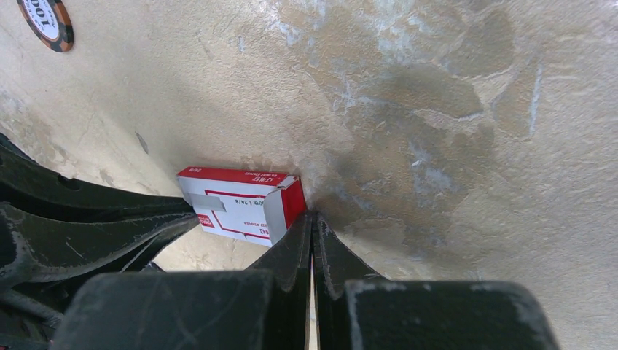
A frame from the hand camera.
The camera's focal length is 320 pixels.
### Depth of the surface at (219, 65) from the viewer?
132 millimetres.

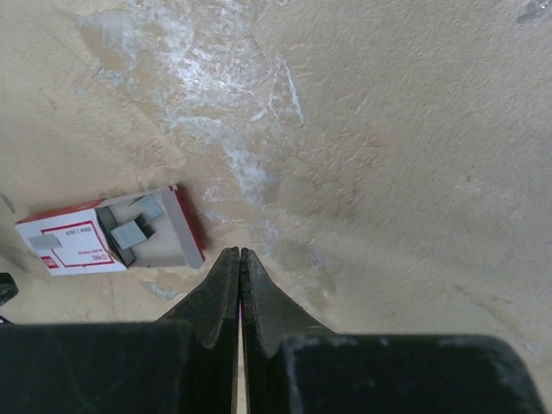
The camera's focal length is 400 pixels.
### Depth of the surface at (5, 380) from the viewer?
29 millimetres.

